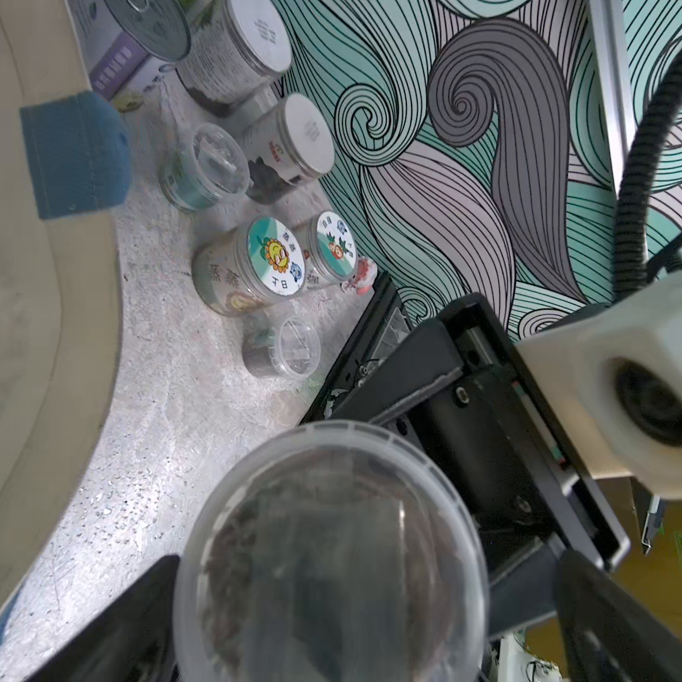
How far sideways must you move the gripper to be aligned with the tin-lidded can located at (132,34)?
Left 184 millimeters.
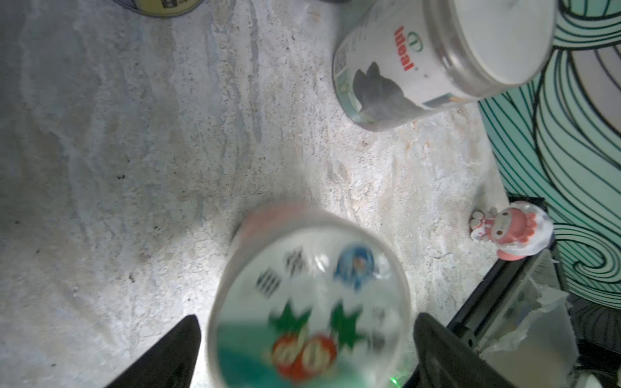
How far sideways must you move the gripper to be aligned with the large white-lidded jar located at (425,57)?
Right 61 millimeters.
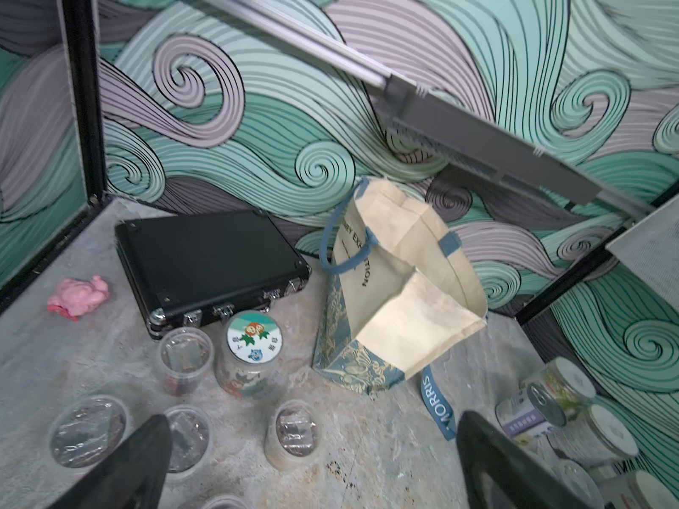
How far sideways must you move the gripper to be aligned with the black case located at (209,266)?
Left 168 millimeters.
